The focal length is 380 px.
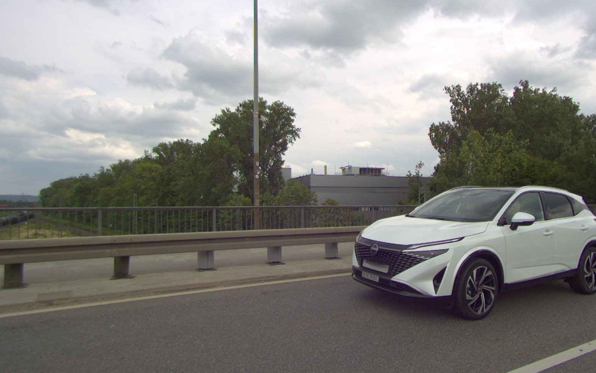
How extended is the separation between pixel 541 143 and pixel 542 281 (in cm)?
6720

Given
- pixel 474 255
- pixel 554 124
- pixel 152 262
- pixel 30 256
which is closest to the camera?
pixel 474 255

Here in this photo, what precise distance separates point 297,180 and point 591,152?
136 ft

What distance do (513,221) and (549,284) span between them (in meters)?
1.90

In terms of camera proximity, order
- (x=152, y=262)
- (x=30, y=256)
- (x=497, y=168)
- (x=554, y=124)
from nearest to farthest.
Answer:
(x=30, y=256) < (x=152, y=262) < (x=497, y=168) < (x=554, y=124)

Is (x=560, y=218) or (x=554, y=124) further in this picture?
(x=554, y=124)

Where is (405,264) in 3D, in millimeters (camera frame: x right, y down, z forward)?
(1396, 968, 4811)

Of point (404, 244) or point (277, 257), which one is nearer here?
point (404, 244)

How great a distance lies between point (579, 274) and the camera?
255 inches

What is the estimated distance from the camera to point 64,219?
798cm

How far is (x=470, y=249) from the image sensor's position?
4475 millimetres

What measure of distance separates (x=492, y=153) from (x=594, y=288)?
5379 cm

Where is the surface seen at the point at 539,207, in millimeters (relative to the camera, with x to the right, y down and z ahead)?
(3290, 270, 4998)

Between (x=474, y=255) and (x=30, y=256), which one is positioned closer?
(x=474, y=255)

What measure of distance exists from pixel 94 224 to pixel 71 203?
2.00ft

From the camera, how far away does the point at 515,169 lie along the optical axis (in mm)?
49423

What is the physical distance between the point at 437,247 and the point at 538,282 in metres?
2.59

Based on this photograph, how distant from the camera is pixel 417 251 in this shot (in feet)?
16.1

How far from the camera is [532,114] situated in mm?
69037

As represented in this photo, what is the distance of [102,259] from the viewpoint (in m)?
7.19

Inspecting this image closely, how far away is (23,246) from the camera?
5.22 meters

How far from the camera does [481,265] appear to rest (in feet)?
14.8

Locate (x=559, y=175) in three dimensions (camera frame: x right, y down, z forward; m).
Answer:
(34.57, -1.40, 48.36)
